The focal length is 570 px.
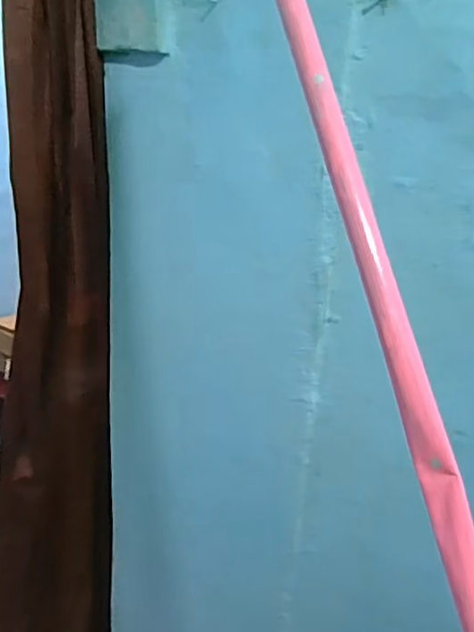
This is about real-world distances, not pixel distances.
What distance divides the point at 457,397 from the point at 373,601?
0.401m

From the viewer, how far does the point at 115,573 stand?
1.276 metres

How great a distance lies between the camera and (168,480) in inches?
44.17

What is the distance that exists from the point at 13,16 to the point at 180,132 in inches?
11.37

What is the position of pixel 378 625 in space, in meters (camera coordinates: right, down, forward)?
(0.244, 0.517, 0.956)

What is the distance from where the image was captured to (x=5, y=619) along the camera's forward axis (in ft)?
3.847

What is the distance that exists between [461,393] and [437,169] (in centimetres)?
31.3

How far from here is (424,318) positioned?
79.1 centimetres

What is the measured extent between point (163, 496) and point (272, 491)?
0.245 metres

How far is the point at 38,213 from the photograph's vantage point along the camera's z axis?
97.4cm

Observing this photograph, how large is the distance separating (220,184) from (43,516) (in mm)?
720

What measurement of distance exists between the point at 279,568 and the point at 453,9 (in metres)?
0.932

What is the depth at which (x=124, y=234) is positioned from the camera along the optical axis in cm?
103.3

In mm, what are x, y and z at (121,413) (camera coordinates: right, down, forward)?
(-217, 189, 1156)

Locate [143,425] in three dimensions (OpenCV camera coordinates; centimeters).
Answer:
(-16.9, 20.7, 112.5)

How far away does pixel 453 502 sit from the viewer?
1.154ft

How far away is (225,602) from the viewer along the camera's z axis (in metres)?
1.133

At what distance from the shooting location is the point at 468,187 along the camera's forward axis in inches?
28.19
